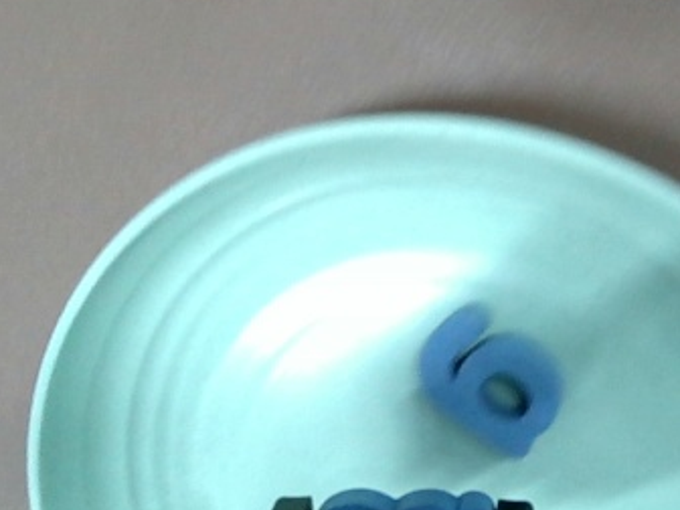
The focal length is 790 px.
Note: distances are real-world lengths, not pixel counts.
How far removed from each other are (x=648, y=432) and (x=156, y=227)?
0.380 ft

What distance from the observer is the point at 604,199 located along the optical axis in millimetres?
149

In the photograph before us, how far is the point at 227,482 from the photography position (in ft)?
0.689

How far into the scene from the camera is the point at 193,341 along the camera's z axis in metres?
0.199

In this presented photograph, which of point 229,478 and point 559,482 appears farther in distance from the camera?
point 229,478

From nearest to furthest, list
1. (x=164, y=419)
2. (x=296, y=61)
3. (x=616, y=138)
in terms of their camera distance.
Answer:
1. (x=616, y=138)
2. (x=296, y=61)
3. (x=164, y=419)

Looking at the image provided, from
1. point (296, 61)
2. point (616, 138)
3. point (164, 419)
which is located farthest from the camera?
point (164, 419)

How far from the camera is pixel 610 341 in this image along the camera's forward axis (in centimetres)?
16.4

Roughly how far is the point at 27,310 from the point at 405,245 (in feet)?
0.368

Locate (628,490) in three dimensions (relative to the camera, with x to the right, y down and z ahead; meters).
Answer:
(0.066, 0.054, 0.171)

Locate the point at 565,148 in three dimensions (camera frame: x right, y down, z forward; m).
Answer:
(0.041, -0.020, 0.140)

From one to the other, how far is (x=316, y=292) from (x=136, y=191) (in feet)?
0.179

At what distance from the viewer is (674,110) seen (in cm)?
15.5

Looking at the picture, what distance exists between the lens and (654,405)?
0.164 meters

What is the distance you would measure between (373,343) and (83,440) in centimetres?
7.7

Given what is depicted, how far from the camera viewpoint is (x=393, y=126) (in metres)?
0.151

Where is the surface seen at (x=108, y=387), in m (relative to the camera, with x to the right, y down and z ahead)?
(-0.056, 0.033, 0.201)

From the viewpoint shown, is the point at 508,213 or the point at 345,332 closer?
the point at 508,213

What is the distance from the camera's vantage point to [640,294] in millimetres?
158

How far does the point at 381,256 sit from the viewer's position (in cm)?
17.9

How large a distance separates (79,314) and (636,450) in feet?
0.421

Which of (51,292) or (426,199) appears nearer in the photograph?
(426,199)

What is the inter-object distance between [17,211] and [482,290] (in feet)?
0.414
